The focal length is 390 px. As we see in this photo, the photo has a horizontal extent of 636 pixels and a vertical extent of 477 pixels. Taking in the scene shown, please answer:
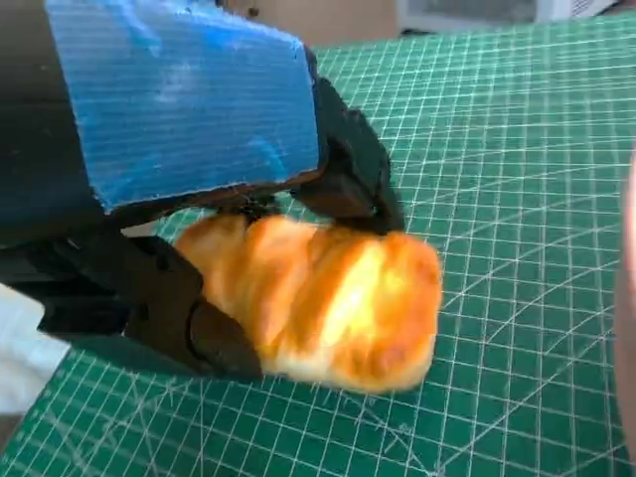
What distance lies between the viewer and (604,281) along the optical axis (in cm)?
14.4

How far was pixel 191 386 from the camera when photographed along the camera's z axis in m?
0.169

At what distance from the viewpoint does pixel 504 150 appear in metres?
0.197

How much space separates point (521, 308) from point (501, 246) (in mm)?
29

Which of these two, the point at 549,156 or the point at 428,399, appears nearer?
the point at 428,399

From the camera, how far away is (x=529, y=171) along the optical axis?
184mm

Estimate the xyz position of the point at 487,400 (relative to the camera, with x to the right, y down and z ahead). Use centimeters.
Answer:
(5.9, 5.5, 13.3)

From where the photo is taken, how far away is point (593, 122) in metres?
0.190

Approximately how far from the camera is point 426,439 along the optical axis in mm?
131

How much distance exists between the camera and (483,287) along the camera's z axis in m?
0.157

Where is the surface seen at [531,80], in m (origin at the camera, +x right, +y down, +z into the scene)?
(0.123, -0.092, 0.221)

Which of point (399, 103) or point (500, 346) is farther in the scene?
point (399, 103)

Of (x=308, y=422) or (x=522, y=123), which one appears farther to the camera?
(x=522, y=123)

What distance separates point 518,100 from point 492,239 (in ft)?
0.316

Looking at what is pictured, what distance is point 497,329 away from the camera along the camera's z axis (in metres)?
0.146

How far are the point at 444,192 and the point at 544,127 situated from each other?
0.207 feet

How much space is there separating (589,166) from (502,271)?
69 mm
